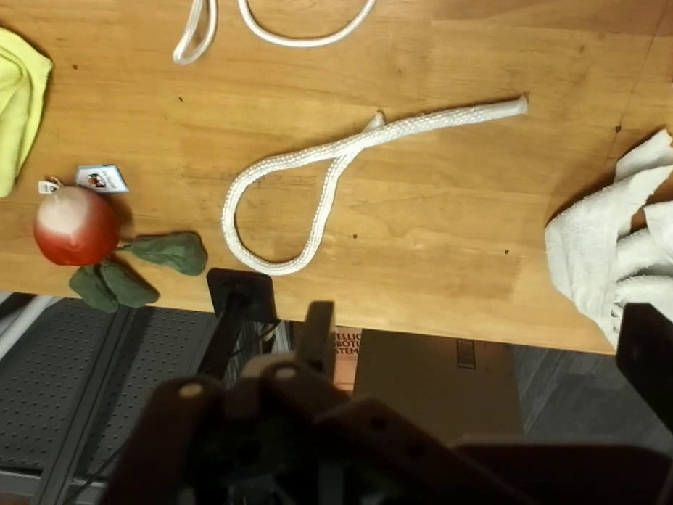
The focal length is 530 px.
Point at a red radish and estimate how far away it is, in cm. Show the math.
Position in the image: (75, 220)
Opposite edges: (76, 187), (76, 265)
Apparent size = 265 - 187 = 78 px
Real size ≈ 7.8 cm
Depth = focal length * real size / apparent size = 530 * 7.8 / 78 = 53.0 cm
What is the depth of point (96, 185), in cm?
55.6
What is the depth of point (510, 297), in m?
0.609
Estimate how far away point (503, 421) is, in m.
1.053
